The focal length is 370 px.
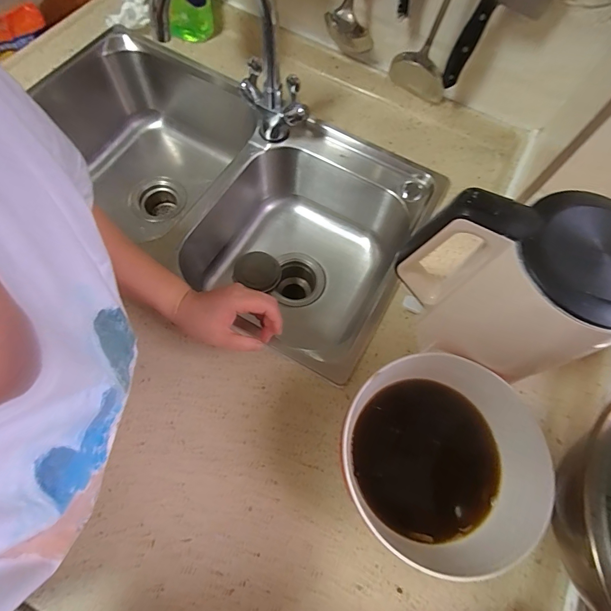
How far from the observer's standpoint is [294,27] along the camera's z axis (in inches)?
26.48

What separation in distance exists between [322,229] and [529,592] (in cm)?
59.8

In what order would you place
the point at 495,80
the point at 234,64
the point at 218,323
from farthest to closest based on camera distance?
the point at 234,64, the point at 495,80, the point at 218,323

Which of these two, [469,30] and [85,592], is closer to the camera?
[85,592]

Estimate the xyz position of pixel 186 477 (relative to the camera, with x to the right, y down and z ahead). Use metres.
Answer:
(-0.135, 0.194, 0.417)

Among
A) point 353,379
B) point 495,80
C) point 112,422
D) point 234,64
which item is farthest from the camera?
point 234,64

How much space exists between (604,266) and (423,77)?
0.50m

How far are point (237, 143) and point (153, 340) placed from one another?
491 mm

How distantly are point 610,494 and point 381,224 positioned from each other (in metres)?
0.50

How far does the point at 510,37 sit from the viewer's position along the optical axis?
0.52 meters

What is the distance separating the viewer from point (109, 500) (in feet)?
1.32

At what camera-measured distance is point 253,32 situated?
0.72 m

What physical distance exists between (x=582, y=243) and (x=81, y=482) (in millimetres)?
451

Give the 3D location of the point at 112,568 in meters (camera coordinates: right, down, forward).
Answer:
(-0.199, 0.271, 0.379)

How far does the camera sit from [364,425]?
16.54 inches

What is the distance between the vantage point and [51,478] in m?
0.26

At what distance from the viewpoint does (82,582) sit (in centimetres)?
37.3

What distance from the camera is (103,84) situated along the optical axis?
733mm

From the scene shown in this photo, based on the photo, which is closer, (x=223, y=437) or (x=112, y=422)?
(x=112, y=422)

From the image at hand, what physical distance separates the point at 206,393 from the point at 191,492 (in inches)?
4.30

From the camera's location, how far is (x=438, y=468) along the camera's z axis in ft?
1.33

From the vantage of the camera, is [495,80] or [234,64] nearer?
[495,80]

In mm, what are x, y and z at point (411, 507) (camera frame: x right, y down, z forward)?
(113, 214, 391)
